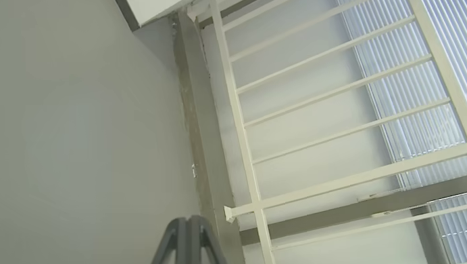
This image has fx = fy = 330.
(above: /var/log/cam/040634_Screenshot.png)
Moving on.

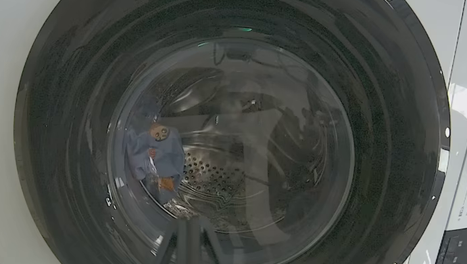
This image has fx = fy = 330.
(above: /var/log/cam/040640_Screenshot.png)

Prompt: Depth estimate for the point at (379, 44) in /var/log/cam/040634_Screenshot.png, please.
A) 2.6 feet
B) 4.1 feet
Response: B

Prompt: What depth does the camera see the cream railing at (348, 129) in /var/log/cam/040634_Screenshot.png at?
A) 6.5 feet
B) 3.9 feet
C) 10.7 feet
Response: B

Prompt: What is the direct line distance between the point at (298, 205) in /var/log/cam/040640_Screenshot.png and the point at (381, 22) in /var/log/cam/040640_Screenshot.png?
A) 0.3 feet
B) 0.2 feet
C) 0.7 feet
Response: C

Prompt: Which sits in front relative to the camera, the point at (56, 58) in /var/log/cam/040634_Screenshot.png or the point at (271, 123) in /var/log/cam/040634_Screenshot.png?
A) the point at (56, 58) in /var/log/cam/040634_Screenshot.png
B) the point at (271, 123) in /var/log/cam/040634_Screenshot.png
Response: A

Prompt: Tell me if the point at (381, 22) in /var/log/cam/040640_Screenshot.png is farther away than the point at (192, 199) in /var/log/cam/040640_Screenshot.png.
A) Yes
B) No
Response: B

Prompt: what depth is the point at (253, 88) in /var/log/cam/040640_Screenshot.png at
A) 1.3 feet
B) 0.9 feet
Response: A

